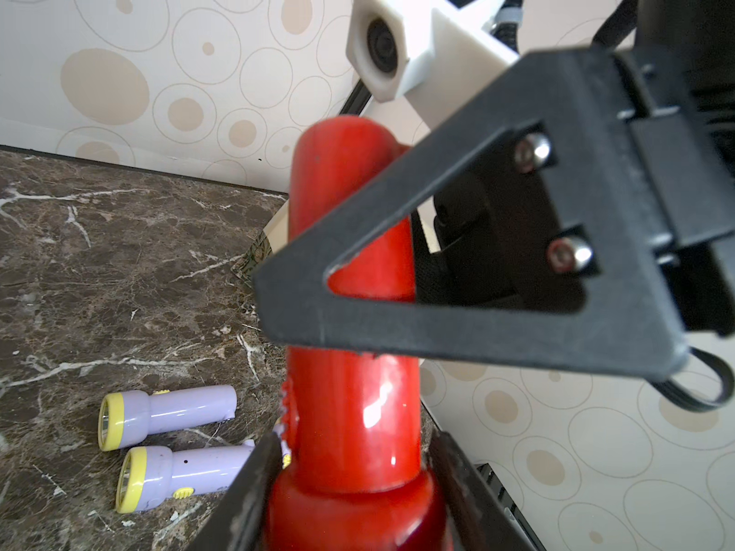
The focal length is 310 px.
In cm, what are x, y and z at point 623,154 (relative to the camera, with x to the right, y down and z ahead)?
(5.1, -2.3, 6.4)

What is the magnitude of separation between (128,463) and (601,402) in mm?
632

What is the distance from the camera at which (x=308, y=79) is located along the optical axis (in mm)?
617

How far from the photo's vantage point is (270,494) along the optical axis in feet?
0.240

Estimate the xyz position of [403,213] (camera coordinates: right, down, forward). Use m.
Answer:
(0.007, -0.012, 0.065)

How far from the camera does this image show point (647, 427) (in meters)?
0.482

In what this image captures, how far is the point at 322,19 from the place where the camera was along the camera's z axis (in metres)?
0.548

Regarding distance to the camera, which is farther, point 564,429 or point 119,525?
point 564,429

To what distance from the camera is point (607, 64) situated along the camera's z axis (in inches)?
2.65

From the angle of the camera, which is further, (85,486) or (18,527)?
(85,486)

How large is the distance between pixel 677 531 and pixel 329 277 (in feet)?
2.306

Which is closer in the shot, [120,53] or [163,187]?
[120,53]

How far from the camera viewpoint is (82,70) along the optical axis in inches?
15.97

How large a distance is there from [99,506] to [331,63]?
70.9 cm

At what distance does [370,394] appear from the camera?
0.072 m

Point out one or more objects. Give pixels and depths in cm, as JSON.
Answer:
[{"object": "red flashlight", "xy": [356, 420], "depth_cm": 7.0}]

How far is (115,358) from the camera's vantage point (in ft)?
1.053

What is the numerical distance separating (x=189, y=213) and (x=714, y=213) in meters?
0.599
